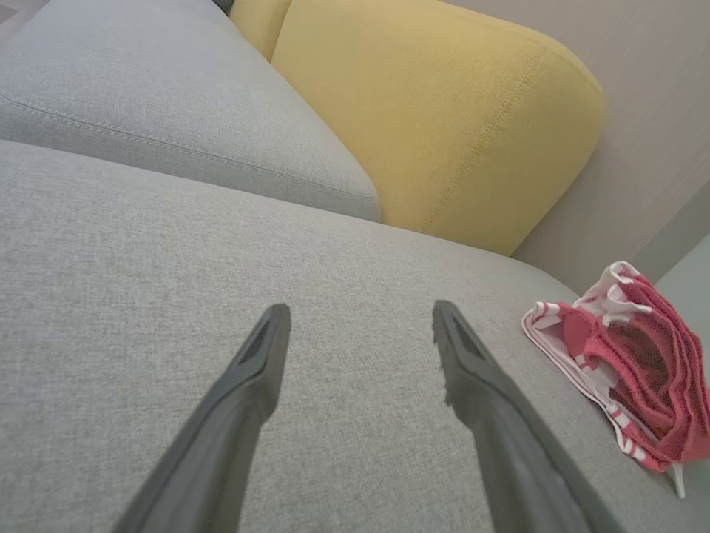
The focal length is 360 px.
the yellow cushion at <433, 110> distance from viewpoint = 635 mm.
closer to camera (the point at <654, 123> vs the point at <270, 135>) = The point at <270, 135>.
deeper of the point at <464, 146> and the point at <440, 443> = The point at <464, 146>.
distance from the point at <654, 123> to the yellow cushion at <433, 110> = 400 mm.
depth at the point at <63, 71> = 404 mm.
